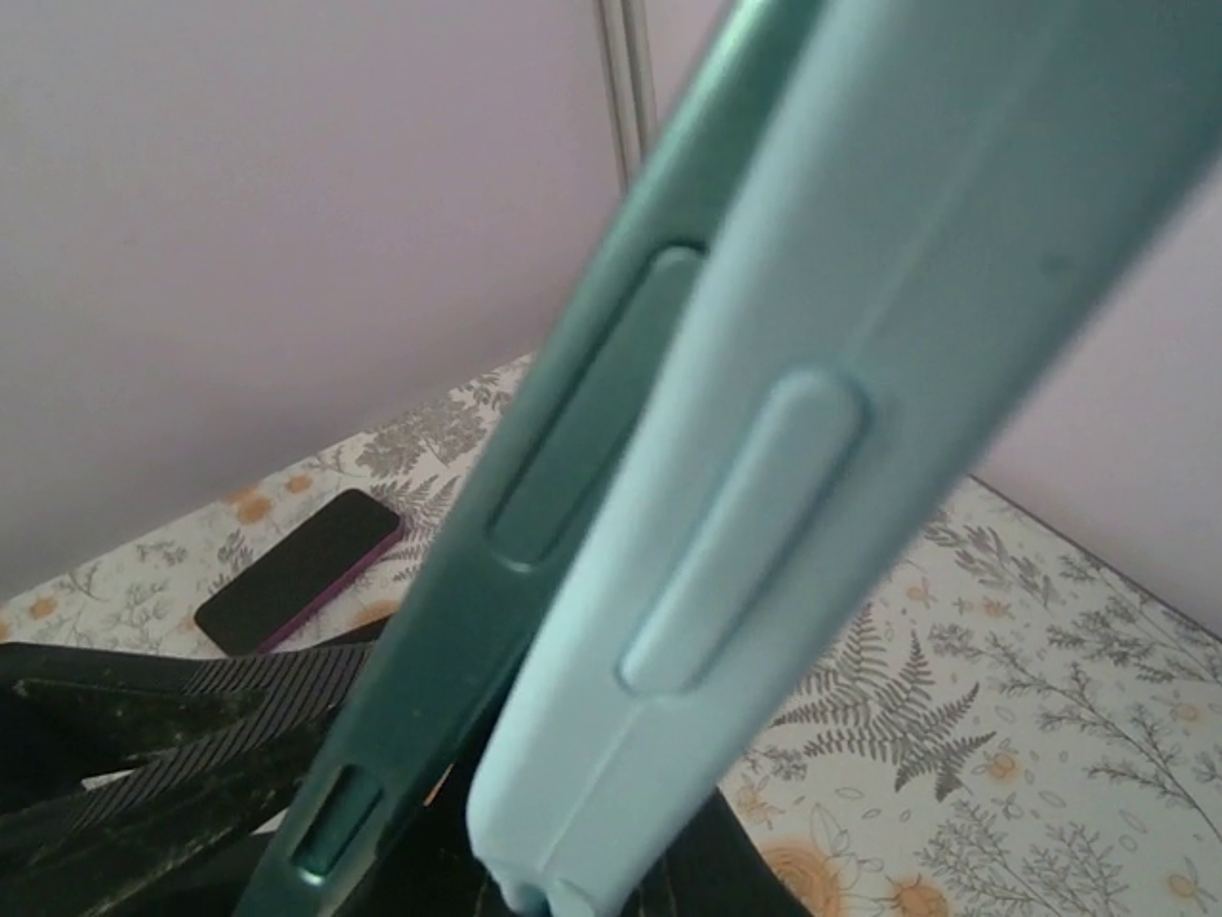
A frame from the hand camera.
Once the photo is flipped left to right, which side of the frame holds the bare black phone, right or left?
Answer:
right
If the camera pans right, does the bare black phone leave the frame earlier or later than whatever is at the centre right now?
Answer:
earlier
